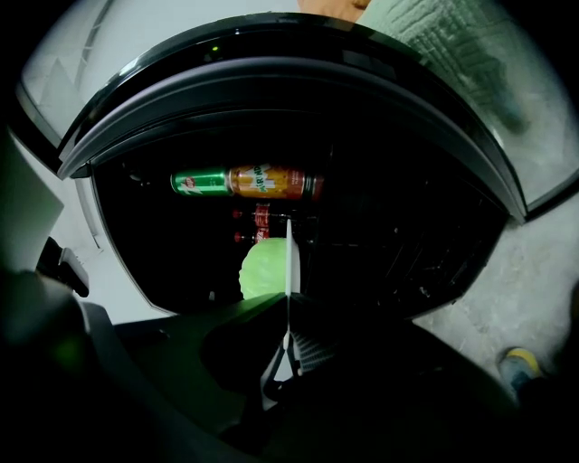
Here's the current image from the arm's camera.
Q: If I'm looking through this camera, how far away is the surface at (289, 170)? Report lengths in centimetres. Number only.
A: 14.7
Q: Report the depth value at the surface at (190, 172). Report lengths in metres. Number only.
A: 0.148
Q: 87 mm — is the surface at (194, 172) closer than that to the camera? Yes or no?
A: No.
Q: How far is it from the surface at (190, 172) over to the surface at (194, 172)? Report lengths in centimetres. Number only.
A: 0.6
